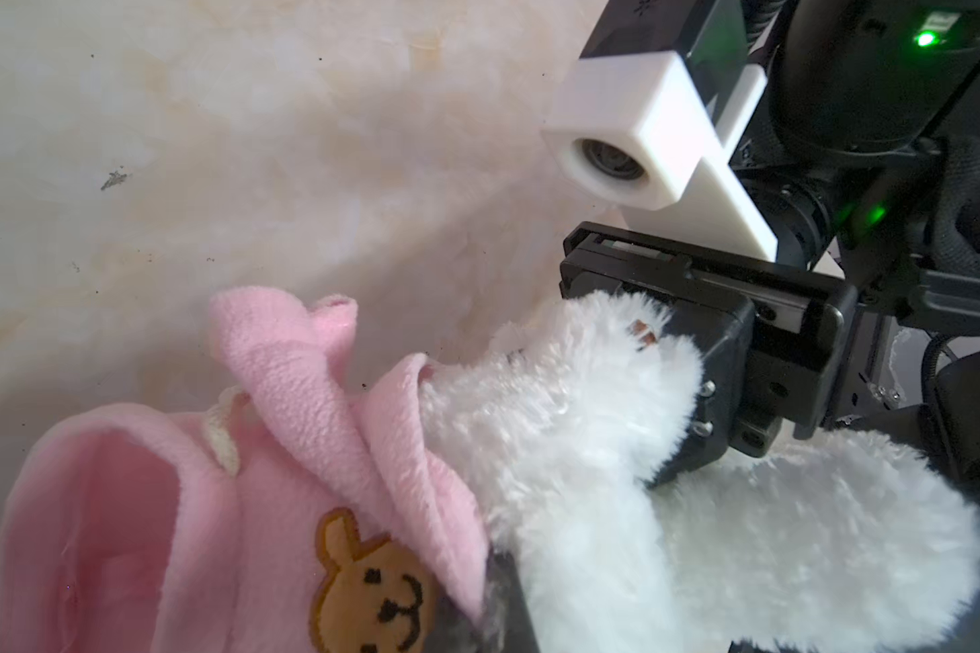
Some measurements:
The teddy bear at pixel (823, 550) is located 0.105 meters from the end effector's fingertips.
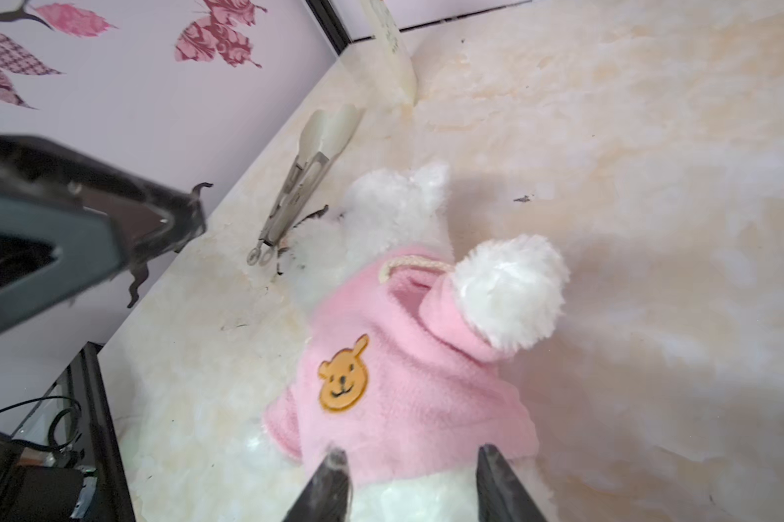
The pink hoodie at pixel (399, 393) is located 0.054 meters from the end effector's fingertips.
